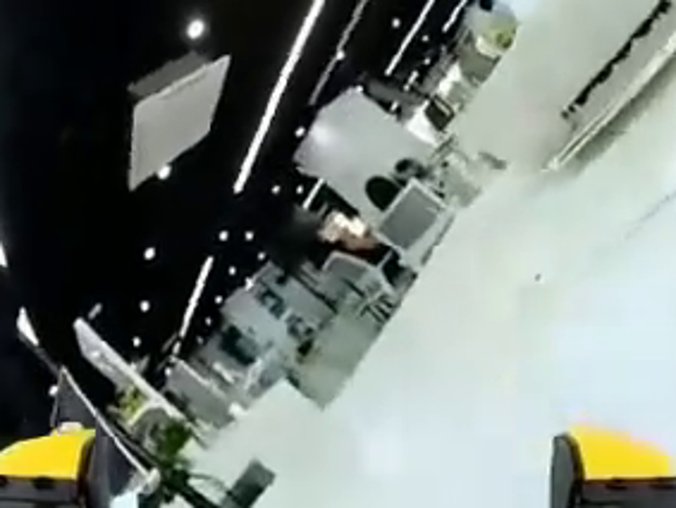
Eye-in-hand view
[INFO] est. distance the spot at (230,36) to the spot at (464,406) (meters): 3.71
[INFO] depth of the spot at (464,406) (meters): 0.37
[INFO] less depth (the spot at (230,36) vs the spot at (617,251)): spot at (617,251)
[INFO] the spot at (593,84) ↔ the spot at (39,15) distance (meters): 2.50
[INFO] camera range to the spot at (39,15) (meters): 1.98
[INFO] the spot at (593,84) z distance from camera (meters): 0.57
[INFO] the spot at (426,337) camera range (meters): 0.63
